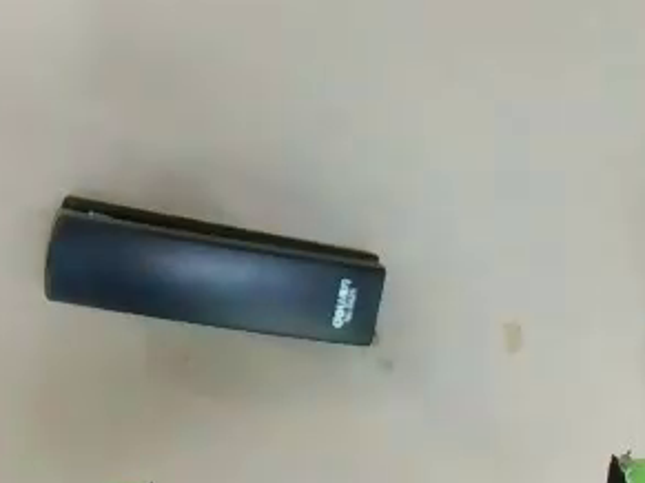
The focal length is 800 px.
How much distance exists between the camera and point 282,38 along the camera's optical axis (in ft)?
0.981

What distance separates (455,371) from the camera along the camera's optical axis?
0.315m

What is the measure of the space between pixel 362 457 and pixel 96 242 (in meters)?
0.141

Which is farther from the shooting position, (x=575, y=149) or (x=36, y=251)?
(x=575, y=149)

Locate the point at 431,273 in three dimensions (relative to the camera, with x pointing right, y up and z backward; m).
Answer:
(0.042, -0.012, -0.312)

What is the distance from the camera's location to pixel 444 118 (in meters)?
0.309

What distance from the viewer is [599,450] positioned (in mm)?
328

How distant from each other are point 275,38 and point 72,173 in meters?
0.092

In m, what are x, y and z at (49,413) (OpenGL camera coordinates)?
(-0.106, -0.066, -0.295)

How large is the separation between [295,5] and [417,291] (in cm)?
12.0

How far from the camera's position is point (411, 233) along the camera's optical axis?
1.016 ft

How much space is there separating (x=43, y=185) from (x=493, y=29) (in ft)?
0.608

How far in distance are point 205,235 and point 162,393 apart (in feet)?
0.255

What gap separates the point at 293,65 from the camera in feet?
0.985

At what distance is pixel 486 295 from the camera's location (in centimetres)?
31.5

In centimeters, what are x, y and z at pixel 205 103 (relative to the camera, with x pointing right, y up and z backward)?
(-4.4, 5.2, -29.7)

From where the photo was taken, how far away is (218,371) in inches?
11.92

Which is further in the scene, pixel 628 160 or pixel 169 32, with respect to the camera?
pixel 628 160

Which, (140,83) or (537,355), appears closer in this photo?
(140,83)

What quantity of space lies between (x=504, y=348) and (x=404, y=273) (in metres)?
0.052

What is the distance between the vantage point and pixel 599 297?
322mm
